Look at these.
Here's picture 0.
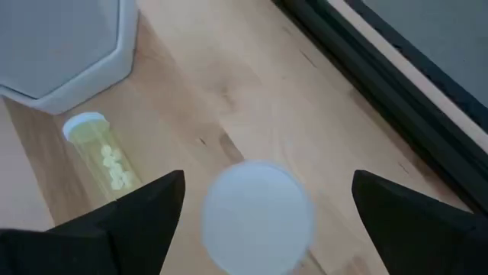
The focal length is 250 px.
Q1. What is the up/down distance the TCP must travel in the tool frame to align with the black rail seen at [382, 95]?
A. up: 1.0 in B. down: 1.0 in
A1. A.

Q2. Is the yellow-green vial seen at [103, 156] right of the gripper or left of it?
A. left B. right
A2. A.

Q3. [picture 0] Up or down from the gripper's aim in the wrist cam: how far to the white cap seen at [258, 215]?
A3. Down: 0.2 in.

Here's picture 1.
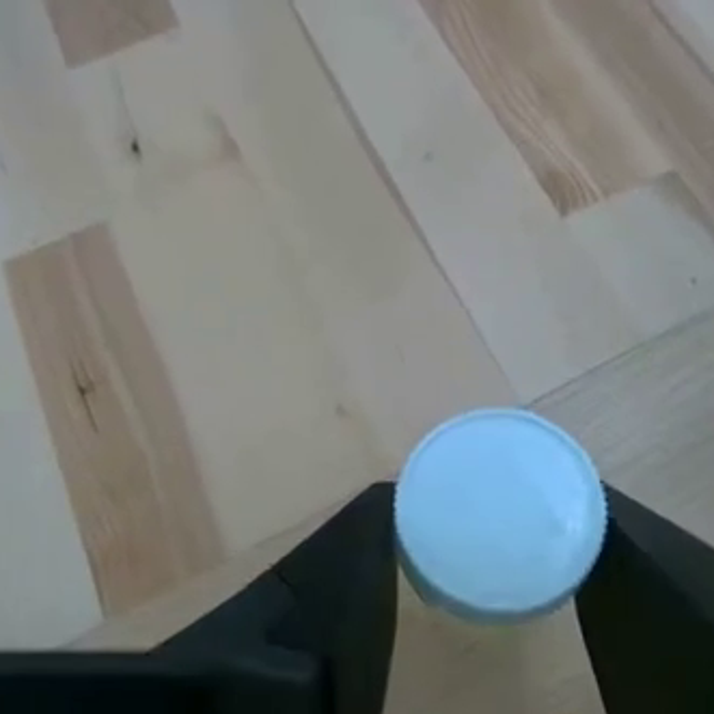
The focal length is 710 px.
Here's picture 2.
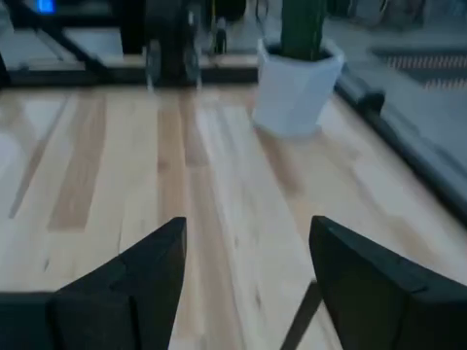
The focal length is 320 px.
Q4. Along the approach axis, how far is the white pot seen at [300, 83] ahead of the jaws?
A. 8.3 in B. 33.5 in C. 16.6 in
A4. C.

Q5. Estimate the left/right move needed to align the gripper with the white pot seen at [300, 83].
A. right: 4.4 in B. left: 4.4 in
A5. A.

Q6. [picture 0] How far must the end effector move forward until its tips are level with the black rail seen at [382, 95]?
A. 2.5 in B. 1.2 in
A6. A.

